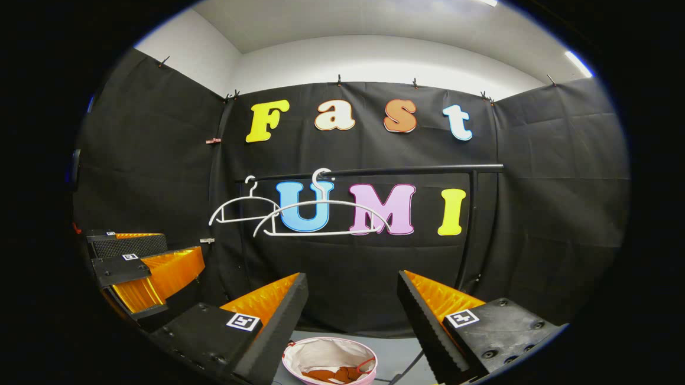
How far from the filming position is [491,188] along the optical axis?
95.3 cm

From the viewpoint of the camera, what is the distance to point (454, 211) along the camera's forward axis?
95.9 centimetres

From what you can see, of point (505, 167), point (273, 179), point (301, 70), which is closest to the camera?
point (273, 179)

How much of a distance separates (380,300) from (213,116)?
171.3 centimetres

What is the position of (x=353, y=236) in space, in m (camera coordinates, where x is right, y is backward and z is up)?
(0.055, -0.975, -0.264)

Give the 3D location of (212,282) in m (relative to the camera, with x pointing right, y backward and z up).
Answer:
(-0.866, -0.890, -0.672)

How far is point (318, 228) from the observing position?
0.96m

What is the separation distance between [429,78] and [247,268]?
1.95 metres

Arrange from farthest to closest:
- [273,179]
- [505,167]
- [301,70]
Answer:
[301,70], [505,167], [273,179]

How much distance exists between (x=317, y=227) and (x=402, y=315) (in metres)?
0.88

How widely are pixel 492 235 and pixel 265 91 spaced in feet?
6.21

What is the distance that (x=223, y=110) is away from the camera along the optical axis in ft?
3.35

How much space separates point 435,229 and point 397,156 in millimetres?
524

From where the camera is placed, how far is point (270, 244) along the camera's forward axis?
39.04 inches

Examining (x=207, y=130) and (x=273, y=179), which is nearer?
(x=273, y=179)

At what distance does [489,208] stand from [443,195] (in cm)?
39.3

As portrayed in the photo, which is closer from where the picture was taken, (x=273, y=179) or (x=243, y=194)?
(x=273, y=179)

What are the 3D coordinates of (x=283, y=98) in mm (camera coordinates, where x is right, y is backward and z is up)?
(-378, -1028, 678)

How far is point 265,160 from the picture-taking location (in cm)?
101.2

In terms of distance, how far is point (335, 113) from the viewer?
102.1 centimetres

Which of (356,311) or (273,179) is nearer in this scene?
(273,179)

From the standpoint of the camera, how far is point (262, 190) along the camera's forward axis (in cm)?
99.9

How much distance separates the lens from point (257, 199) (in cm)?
101.9
